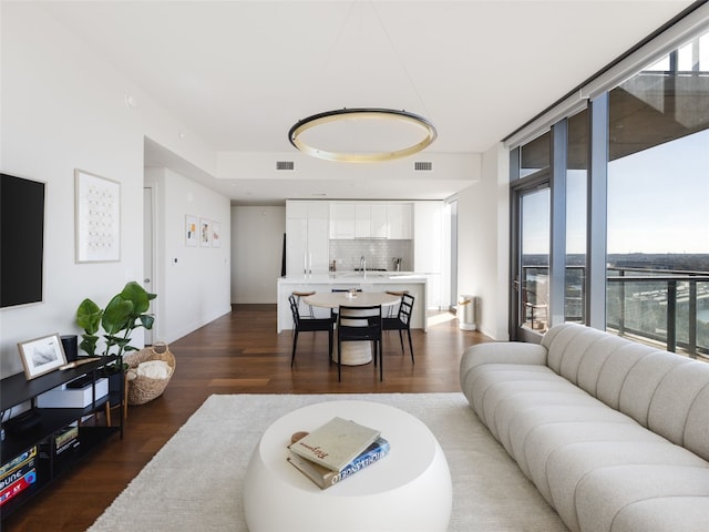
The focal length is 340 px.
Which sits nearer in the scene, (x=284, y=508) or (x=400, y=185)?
(x=284, y=508)

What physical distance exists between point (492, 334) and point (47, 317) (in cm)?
508

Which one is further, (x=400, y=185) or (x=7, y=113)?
(x=400, y=185)

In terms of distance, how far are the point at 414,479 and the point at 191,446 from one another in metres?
1.68

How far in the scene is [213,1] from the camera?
2.24 m

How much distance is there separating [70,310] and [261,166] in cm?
369

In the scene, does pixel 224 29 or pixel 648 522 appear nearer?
pixel 648 522

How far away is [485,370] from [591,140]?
2502 millimetres

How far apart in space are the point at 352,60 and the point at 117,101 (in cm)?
213

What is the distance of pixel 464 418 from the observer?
2623 mm

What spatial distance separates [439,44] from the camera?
2684 millimetres

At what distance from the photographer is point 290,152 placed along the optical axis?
552 cm

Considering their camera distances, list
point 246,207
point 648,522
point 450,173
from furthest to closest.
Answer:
1. point 246,207
2. point 450,173
3. point 648,522

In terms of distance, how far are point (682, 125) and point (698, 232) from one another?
0.83 metres

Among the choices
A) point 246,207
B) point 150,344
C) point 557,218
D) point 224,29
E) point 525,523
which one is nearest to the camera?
point 525,523

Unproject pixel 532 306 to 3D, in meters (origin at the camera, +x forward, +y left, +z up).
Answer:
(4.63, -2.42, -0.55)

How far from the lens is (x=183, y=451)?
2.20 metres

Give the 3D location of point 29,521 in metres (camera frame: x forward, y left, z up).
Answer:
(1.64, 1.57, -1.23)

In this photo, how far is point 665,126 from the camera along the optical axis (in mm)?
2744

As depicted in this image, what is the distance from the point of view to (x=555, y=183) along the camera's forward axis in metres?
3.98

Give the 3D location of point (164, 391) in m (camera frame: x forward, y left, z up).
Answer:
(3.18, 1.78, -1.18)

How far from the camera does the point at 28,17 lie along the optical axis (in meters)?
2.16

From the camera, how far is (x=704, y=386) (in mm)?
1533
